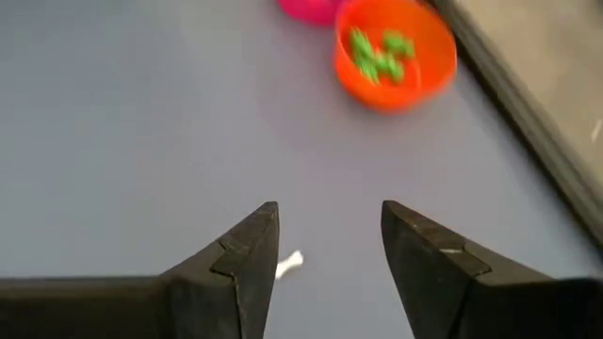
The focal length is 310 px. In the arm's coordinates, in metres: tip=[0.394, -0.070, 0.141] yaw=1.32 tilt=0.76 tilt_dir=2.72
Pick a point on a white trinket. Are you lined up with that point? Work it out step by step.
White trinket: at (289, 264)
Spot straight below the gripper: (284, 259)
Gap right in the picture ≈ 0.004 m
Gap up in the picture ≈ -0.004 m
Picture right, in the arm's axes = (cos(yaw), sin(yaw)) = (cos(1.32), sin(1.32)) = (0.248, 0.969)
Picture up, in the arm's axes = (-sin(yaw), cos(yaw)) = (-0.969, 0.248)
Move = gap right * picture right + gap up * picture up = 0.004 * (0.248, 0.969) + (-0.004) * (-0.969, 0.248) = (0.005, 0.003) m
Target = tip + move = (0.394, -0.070) + (0.005, 0.003) = (0.399, -0.067) m
Length of the move = sqrt(0.005^2 + 0.003^2) = 0.006 m
Lined up (within 0.02 m)? 0.006 < 0.02, so yes
